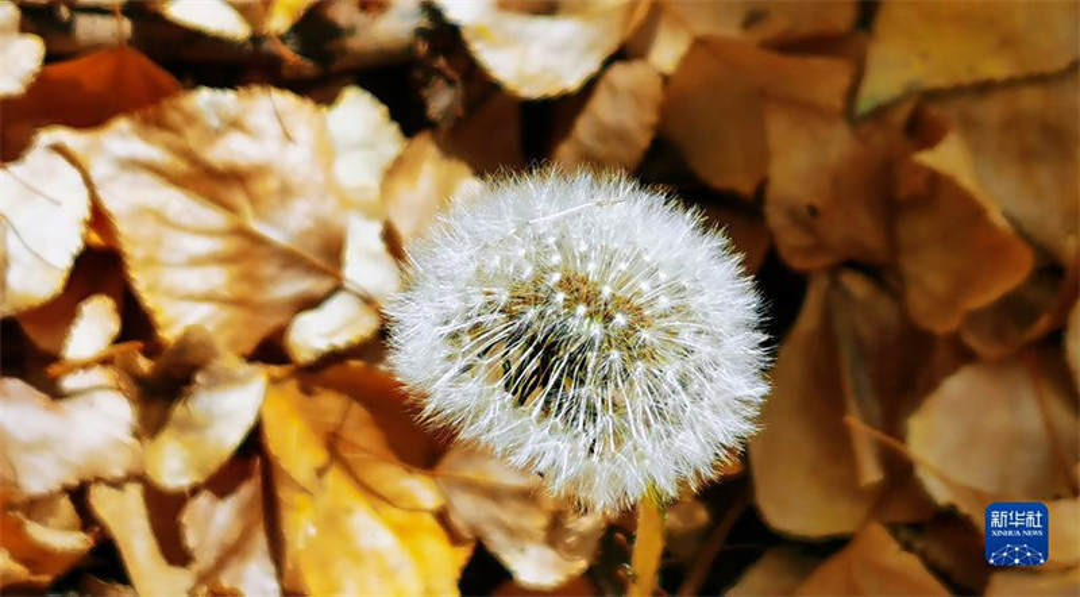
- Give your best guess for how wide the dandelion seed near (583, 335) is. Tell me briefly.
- My estimate is 4.3 cm.
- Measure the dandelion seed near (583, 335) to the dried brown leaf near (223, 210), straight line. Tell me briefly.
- Roughly 5.1 cm.
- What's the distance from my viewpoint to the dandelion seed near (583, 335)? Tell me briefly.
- Its depth is about 17.7 cm.
